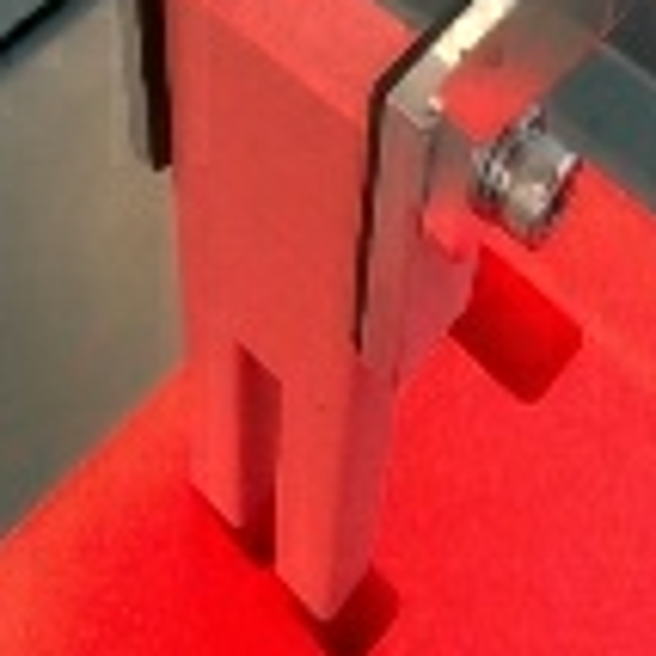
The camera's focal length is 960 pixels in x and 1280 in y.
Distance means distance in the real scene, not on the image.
Input: Measure the straight-line distance from point column 64, row 389 to point column 113, row 88. Answer in a sentence.
Output: The direct distance between point column 64, row 389 and point column 113, row 88 works out to 9.9 cm.
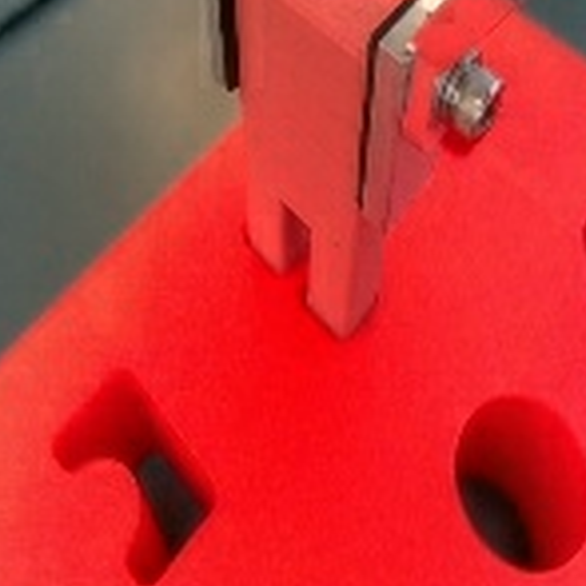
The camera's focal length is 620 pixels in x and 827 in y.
Input: Measure the straight-line distance from point column 81, row 5 to point column 468, row 584. Answer in a sentence.
Output: The direct distance between point column 81, row 5 and point column 468, row 584 works out to 26.9 cm.
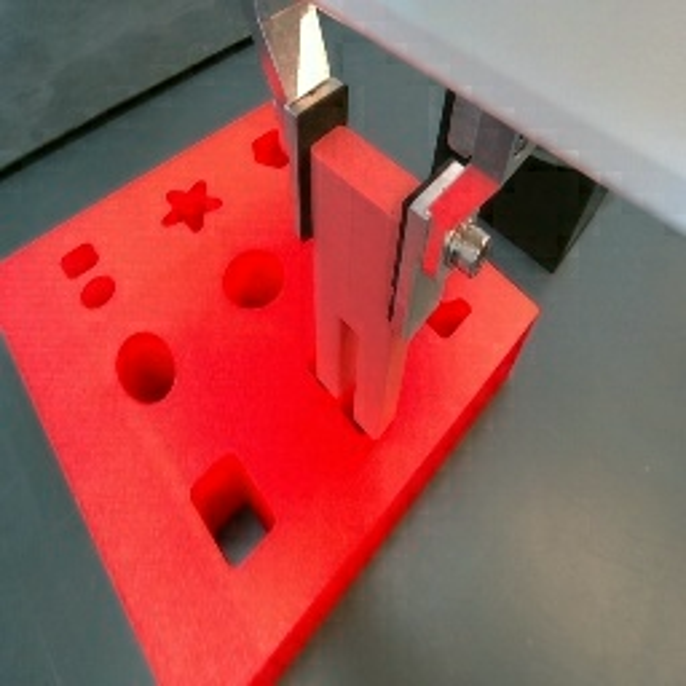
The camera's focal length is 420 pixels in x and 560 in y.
Input: Measure the straight-line distance from point column 162, row 593 to point column 290, row 547. Answer in a sentence.
Output: The direct distance between point column 162, row 593 and point column 290, row 547 works out to 5.2 cm.
